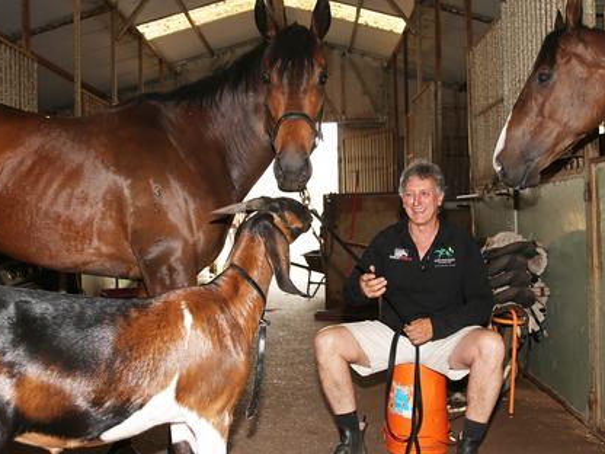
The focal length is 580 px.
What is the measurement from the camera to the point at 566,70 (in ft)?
9.77

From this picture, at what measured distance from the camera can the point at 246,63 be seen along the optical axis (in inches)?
122

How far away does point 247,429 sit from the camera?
344 centimetres

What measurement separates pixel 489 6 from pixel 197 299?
898 cm

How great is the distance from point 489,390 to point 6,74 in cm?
523

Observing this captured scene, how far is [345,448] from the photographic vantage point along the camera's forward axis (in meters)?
2.89

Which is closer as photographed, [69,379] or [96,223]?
[69,379]

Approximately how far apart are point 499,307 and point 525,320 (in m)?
0.21

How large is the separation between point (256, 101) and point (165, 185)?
2.22 feet

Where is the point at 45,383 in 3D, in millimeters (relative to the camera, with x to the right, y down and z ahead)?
(-725, 442, 1643)

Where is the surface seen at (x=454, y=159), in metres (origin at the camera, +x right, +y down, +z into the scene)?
(3.80, -1.69, 14.40)

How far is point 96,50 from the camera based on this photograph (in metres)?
11.4

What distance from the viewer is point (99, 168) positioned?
2872mm

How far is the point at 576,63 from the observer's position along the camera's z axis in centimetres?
295

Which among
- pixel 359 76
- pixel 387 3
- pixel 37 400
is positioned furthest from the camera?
pixel 359 76

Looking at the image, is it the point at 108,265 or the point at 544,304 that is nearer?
the point at 108,265

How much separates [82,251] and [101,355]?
1.28 metres

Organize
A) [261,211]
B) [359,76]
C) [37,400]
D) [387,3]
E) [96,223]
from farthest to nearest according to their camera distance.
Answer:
[359,76] > [387,3] > [96,223] > [261,211] > [37,400]

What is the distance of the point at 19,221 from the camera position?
2901mm

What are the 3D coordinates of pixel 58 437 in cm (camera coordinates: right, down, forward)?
(-72, 62, 171)

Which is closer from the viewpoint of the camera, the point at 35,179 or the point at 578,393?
the point at 35,179

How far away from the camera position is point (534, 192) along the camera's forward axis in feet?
13.7

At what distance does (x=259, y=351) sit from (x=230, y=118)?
143 centimetres
